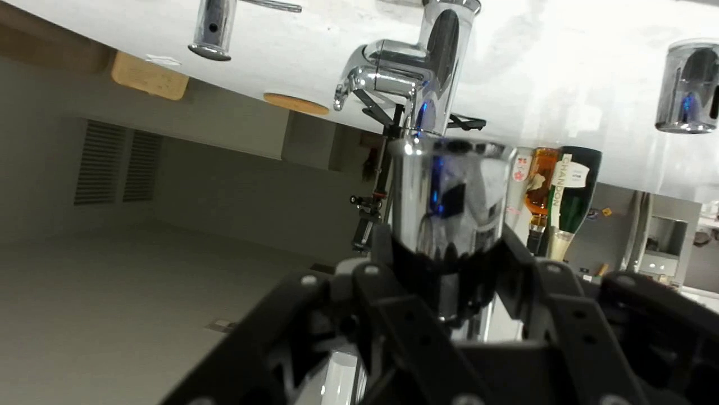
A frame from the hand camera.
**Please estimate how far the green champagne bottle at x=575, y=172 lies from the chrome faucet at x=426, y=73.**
~29.3 inches

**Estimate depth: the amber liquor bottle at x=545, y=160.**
~41.5 inches

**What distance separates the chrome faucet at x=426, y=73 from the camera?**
~13.5 inches

